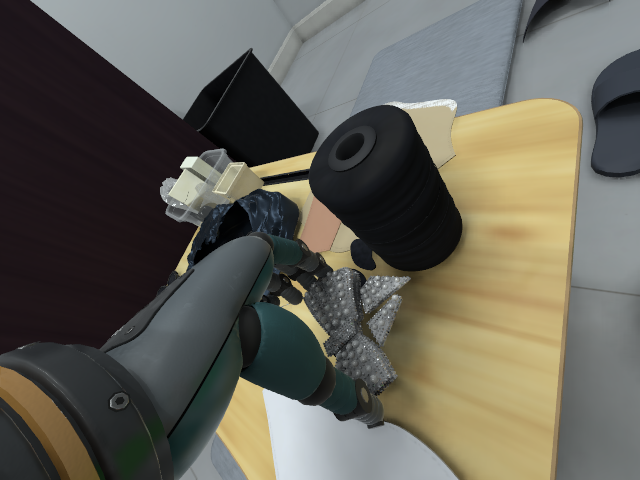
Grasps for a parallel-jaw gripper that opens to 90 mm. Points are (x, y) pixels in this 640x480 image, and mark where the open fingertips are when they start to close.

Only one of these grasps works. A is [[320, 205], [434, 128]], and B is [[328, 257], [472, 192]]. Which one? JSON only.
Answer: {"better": "A", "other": "slips"}

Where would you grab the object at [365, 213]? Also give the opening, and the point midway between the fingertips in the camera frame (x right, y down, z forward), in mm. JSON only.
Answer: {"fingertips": [[323, 220], [436, 132]], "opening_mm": 90, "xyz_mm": [37, -40, 170]}

